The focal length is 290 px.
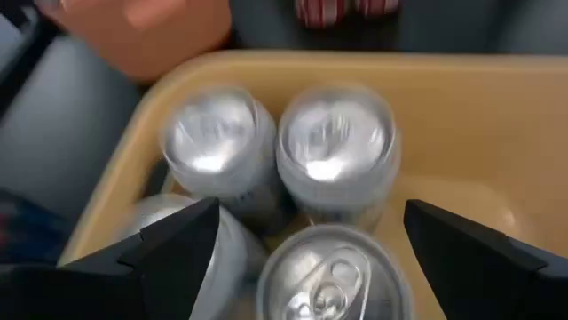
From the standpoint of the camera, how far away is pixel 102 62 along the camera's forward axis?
36.8 centimetres

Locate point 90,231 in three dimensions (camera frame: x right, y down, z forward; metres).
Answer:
(-0.097, 0.034, 0.140)

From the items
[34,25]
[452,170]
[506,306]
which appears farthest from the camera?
[34,25]

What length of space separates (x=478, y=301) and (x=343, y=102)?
0.299 ft

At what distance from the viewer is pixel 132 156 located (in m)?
0.16

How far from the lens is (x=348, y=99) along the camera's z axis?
134 mm

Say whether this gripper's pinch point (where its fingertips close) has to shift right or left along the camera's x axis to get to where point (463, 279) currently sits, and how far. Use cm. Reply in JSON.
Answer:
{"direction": "right", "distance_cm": 3.7}

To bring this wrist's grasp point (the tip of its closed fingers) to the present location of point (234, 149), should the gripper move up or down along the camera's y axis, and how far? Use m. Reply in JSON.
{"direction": "up", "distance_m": 0.025}

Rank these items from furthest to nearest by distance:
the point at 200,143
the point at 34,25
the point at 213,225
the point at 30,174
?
the point at 34,25, the point at 30,174, the point at 200,143, the point at 213,225

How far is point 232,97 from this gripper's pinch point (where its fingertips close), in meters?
0.07

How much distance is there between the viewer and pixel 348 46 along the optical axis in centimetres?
29.6

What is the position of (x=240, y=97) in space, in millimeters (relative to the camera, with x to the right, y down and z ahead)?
(-23, -33, 143)

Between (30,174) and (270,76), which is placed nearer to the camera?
(270,76)

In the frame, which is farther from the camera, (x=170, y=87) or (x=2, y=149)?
(x=2, y=149)

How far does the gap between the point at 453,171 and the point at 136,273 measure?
0.21m

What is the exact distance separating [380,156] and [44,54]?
491 mm

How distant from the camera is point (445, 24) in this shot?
0.29 meters

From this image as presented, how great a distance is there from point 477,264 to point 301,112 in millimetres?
91

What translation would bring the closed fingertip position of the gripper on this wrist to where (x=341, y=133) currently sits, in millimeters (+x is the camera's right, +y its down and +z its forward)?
(14, -32, 18)

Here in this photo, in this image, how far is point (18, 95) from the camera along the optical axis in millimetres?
369

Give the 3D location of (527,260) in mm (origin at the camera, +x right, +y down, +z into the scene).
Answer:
(52, 21, 62)

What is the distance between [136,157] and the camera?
0.16 metres

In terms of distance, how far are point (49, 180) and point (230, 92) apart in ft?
0.91

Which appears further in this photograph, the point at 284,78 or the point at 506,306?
the point at 284,78

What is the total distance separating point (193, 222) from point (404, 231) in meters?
0.17

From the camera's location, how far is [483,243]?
0.07 metres

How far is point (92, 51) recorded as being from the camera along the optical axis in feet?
1.25
